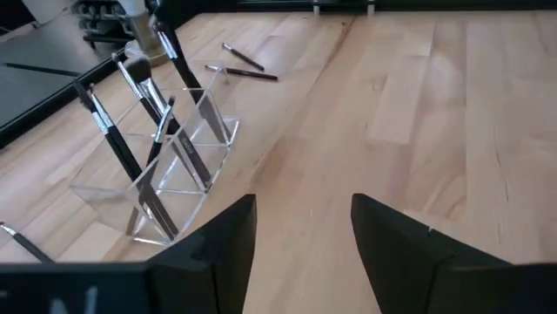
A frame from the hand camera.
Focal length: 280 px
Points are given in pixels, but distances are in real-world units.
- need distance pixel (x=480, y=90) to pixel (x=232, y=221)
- It's about 36.5 cm.
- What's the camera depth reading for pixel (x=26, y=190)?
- Estimated at 32.6 cm.
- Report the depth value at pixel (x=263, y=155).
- 30.6 cm or so.
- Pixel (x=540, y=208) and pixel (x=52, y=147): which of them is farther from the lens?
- That would be pixel (x=52, y=147).
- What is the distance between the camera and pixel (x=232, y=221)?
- The camera is 8.1 cm from pixel (x=232, y=221).
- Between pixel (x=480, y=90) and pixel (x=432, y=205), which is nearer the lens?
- Pixel (x=432, y=205) is in front.
